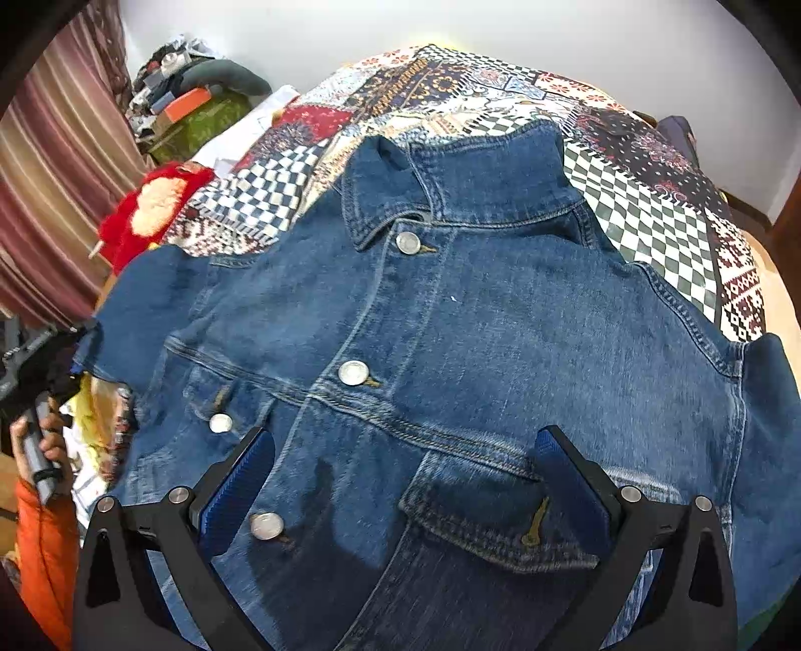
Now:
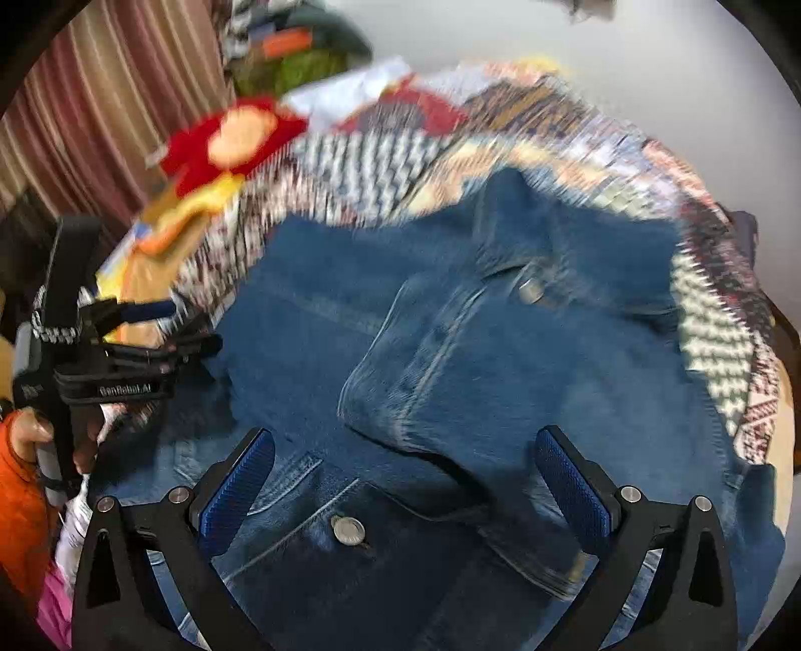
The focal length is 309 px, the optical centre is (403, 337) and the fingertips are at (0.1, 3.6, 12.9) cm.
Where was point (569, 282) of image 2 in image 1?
[449, 218]
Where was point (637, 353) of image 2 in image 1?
[550, 264]
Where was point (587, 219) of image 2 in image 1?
[452, 151]
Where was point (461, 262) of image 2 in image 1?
[340, 244]
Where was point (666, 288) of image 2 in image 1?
[558, 186]
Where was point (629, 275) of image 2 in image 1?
[511, 188]
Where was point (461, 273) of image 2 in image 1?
[340, 255]
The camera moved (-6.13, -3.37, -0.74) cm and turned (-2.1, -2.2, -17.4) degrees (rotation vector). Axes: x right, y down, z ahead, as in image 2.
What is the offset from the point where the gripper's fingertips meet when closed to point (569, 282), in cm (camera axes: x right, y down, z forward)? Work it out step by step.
In image 1: (449, 218)
Lens distortion: too large to triangulate
Depth ≈ 20.7 cm
Right of the camera ≈ 12.5 cm
Down from the camera ≈ -4.2 cm
Offset = (right, down, depth) − fingertips = (12.5, -4.2, 20.7) − (0.1, 3.6, 12.9) = (12.4, -7.8, 7.8) cm
Would closing now pinch that exact spot? no
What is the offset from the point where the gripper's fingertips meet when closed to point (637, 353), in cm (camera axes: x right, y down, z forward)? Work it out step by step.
In image 1: (550, 264)
Lens distortion: too large to triangulate
Depth ≈ 18.4 cm
Right of the camera ≈ 17.6 cm
Down from the camera ≈ 1.2 cm
Offset = (right, down, depth) − fingertips = (17.6, 1.2, 18.4) − (0.1, 3.6, 12.9) = (17.5, -2.4, 5.5) cm
Would closing now pinch that exact spot? no
